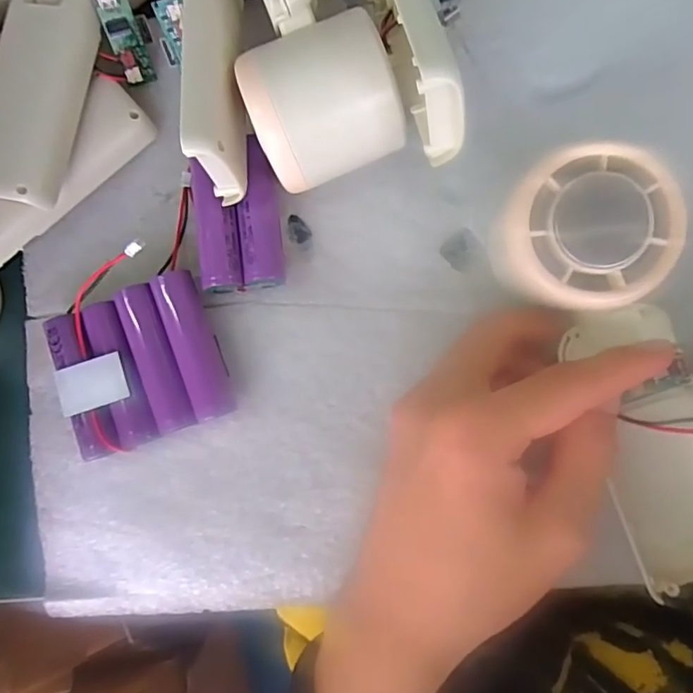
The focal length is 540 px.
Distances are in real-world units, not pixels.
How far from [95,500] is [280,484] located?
3.53 inches

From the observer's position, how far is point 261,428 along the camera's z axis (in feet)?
0.800

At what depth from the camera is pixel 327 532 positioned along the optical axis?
0.236m

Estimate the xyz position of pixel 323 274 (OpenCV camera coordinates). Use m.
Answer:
(-0.010, -0.033, 0.245)

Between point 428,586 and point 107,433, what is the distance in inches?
5.85

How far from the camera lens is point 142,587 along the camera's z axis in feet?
0.825

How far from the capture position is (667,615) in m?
0.271

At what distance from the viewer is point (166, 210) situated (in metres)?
0.258

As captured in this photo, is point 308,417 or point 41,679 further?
point 41,679

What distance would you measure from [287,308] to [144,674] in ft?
2.138

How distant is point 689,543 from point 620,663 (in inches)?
3.80

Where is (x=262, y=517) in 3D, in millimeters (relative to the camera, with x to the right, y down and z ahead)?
(-37, 76, 242)

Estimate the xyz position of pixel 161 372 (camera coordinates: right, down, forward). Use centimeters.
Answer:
(-8.1, 1.1, 23.6)

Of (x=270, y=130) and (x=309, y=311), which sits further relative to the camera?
(x=309, y=311)

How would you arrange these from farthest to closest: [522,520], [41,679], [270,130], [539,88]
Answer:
[41,679] > [539,88] > [270,130] > [522,520]

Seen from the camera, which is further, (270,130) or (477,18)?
(477,18)

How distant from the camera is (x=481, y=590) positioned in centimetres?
17.2

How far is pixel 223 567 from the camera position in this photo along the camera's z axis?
0.244 metres

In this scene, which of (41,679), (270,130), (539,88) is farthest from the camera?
(41,679)

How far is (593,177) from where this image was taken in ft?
0.575

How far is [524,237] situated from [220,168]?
0.111 m

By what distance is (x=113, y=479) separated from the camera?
0.833 ft

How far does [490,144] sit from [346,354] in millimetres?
112
